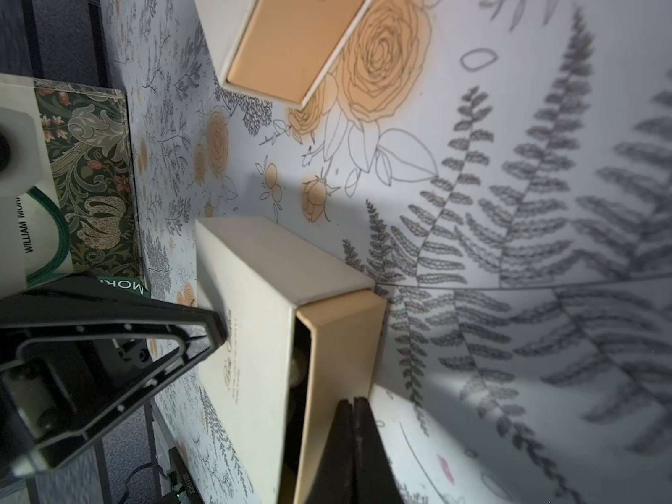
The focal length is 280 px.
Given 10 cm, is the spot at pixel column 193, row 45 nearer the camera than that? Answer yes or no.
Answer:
no
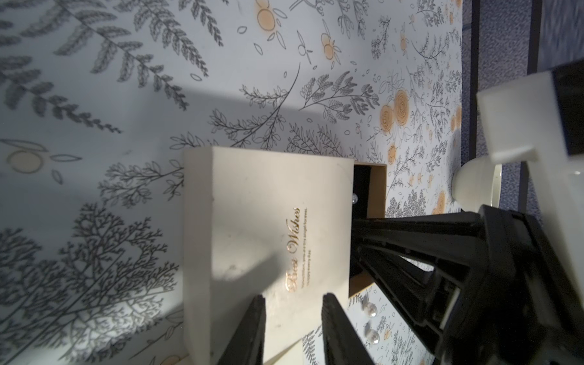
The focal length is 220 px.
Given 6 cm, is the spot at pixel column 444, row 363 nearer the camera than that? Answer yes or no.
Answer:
no
